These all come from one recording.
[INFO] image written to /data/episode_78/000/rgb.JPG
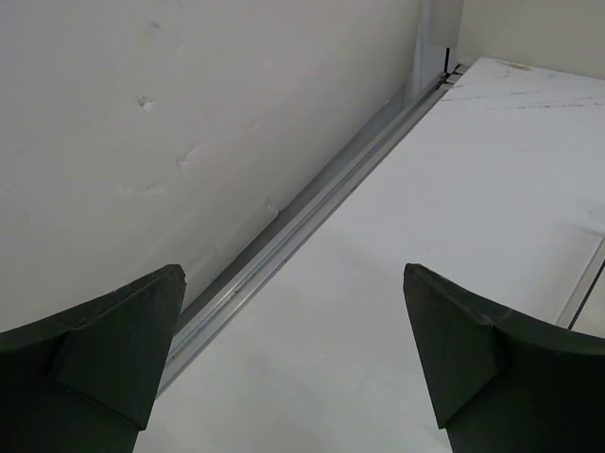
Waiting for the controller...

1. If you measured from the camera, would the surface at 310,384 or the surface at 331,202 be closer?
the surface at 310,384
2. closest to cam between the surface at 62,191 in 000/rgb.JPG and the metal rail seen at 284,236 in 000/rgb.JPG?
the surface at 62,191 in 000/rgb.JPG
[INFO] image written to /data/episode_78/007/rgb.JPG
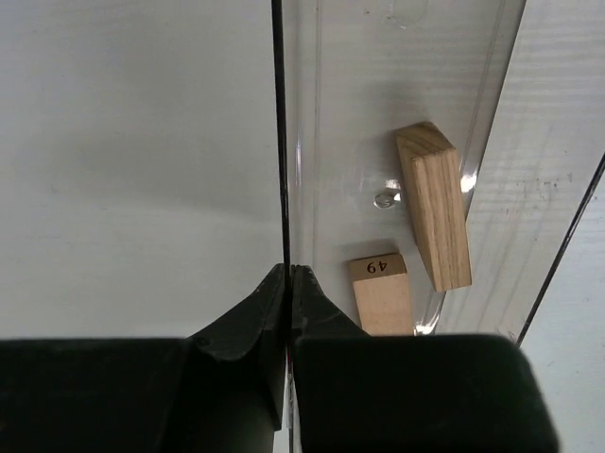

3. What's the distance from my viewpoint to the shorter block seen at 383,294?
16.8 centimeters
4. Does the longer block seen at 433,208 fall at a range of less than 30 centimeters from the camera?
yes
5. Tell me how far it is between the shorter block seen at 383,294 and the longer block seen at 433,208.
5.6 centimeters
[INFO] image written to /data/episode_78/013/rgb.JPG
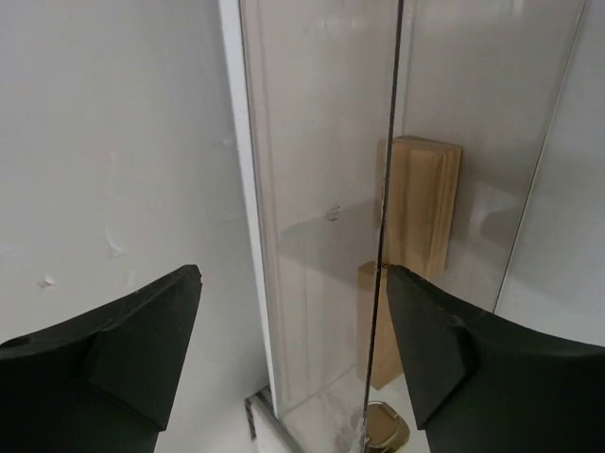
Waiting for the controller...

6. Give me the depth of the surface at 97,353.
7.9 centimeters
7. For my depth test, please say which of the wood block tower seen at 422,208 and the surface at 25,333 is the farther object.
the surface at 25,333
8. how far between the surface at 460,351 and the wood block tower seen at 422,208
9.0 centimeters
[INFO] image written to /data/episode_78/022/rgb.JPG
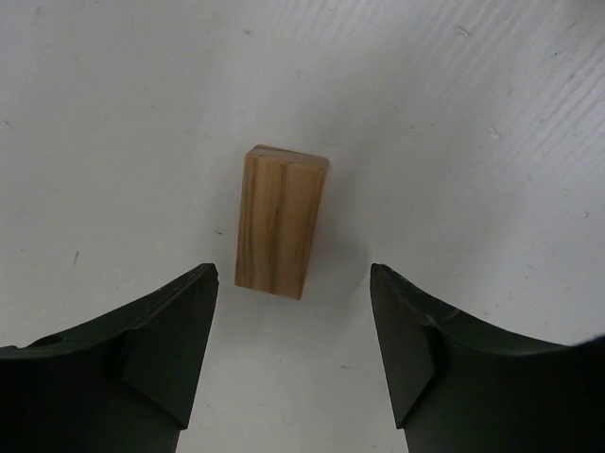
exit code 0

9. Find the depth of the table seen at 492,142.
12.7 centimeters
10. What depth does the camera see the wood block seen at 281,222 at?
14.2 centimeters
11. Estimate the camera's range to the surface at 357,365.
18.5 centimeters
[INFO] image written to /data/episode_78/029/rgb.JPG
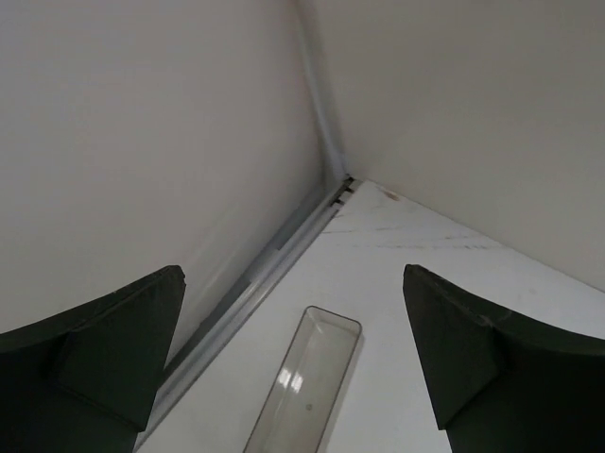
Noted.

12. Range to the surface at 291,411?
48.0 centimeters
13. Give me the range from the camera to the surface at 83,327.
8.5 centimeters
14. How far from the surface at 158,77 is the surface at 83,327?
33.2 centimeters
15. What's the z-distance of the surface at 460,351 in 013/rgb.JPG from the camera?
8.0 centimeters
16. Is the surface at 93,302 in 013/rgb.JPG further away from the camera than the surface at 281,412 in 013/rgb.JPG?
no
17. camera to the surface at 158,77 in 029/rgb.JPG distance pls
35.5 centimeters
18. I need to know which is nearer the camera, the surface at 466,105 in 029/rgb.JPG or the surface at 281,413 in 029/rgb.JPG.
the surface at 466,105 in 029/rgb.JPG
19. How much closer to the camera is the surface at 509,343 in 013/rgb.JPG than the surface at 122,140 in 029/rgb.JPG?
28.9 centimeters
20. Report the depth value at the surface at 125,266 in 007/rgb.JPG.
18.7 centimeters
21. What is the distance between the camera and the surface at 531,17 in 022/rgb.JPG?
11.0 centimeters
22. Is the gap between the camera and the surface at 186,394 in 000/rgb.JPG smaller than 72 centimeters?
yes
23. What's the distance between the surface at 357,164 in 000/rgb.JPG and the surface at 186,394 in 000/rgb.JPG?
30.5 centimeters
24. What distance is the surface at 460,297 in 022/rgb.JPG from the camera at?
15.7 centimeters
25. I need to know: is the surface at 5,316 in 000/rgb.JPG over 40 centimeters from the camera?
no
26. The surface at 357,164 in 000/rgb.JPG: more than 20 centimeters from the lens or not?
yes
